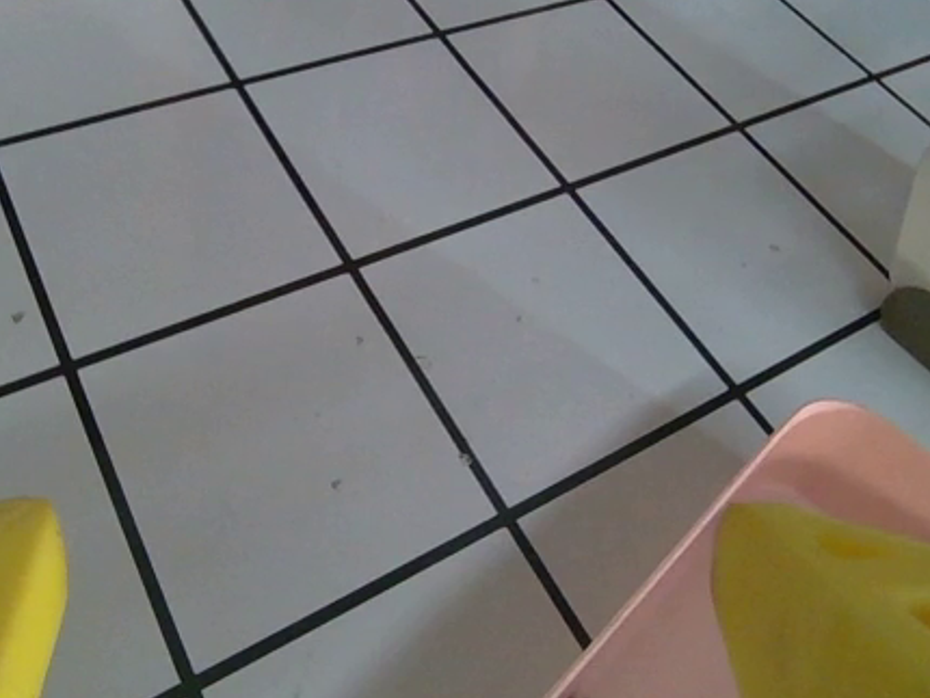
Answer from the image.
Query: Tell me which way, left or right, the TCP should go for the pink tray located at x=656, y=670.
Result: right
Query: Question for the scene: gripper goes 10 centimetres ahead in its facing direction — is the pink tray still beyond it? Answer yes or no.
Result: no
